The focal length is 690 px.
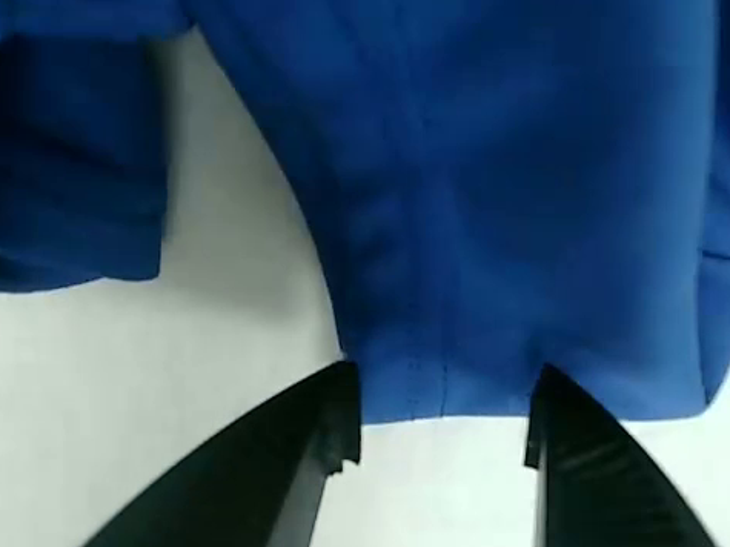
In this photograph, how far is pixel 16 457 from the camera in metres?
0.168

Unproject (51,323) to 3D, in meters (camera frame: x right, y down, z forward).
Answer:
(-0.067, 0.011, 0.153)

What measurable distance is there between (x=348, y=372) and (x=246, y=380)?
1.40 inches

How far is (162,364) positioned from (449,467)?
68 mm

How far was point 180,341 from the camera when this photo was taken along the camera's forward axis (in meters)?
0.154

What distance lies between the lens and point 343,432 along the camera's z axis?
12.3 centimetres

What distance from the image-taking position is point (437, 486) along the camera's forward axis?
156 mm

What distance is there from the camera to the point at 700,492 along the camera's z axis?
15.6 centimetres

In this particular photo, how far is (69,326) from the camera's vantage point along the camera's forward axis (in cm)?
15.4

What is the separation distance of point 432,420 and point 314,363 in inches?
1.15

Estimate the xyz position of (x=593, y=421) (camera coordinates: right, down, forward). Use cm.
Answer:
(3.7, 2.4, 11.1)

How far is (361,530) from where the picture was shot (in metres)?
0.162

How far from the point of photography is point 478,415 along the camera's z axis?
149 millimetres

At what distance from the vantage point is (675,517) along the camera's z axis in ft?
0.293

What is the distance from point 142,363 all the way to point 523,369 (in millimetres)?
84

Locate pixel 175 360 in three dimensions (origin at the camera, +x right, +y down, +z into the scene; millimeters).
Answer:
(-42, 19, 156)
